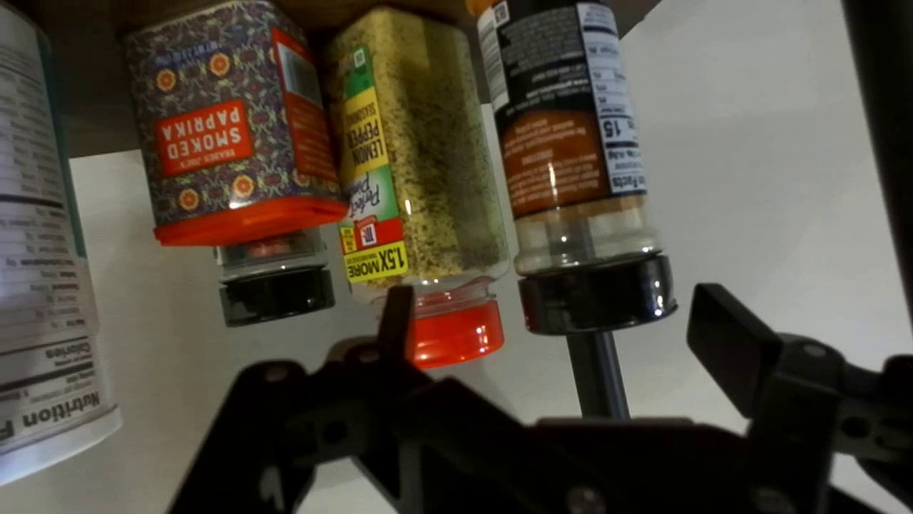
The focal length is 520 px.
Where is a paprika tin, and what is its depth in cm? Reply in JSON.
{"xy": [213, 93], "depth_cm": 18.7}
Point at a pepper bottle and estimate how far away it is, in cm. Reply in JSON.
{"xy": [434, 170], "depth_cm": 21.3}
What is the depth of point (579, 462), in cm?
7.8
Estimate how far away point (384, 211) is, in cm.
21.2
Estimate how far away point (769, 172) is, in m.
0.51
